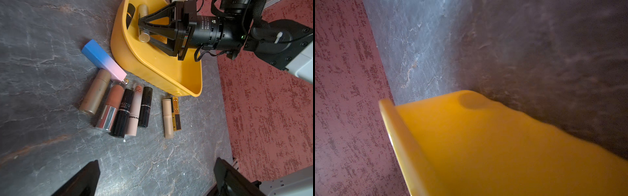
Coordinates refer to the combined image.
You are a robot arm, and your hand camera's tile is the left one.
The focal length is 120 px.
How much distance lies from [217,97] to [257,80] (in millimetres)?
243

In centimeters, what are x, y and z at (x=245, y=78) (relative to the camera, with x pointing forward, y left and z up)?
(67.3, -49.4, 10.0)

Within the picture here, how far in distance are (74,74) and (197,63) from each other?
295mm

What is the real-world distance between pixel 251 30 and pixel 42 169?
13.21 inches

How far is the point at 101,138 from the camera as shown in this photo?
18.5 centimetres

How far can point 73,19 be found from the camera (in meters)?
0.183

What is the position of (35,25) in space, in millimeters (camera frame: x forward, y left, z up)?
(150, 149, 84)

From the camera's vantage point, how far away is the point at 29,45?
14.3 centimetres

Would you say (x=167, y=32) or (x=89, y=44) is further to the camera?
(x=167, y=32)

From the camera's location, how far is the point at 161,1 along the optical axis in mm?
255

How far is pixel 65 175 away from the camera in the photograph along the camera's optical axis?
0.146 m

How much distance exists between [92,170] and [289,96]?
0.804 metres

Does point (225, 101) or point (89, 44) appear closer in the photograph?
point (89, 44)

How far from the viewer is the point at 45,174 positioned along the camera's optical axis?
135mm

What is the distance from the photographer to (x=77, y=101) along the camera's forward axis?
0.554 feet

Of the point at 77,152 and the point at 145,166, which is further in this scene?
the point at 145,166

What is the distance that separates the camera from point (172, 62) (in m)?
0.357
